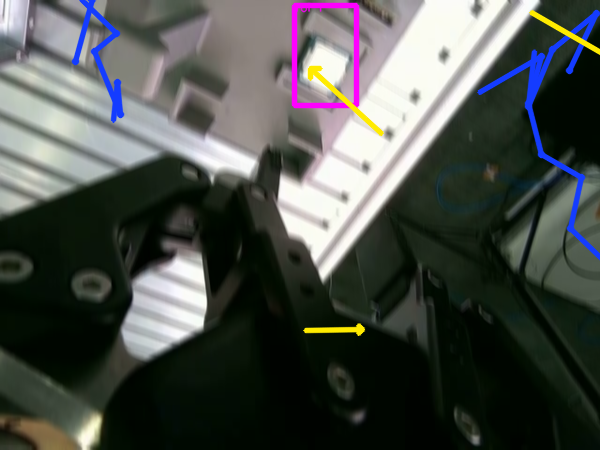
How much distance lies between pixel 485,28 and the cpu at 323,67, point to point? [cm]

It's about 13.7 centimeters.

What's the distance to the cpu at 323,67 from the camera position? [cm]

I'd estimate 30.1 centimeters.

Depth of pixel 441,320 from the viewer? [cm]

It's roughly 9.6 centimeters from the lens.

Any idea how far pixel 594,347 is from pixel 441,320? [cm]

Around 231.0 centimeters.

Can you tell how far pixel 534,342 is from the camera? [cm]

Somewhere near 182.6 centimeters.

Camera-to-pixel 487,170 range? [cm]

Pixel 487,170 sits about 130.6 centimeters away.

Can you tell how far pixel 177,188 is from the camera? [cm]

Maybe 9.7 centimeters.

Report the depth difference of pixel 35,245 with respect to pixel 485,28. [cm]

That's about -23.7 centimeters.

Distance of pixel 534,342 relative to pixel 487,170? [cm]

Looks like 106.7 centimeters.

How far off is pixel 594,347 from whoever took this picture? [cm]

About 181.5 centimeters.

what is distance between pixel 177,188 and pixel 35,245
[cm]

Approximately 3.8 centimeters.

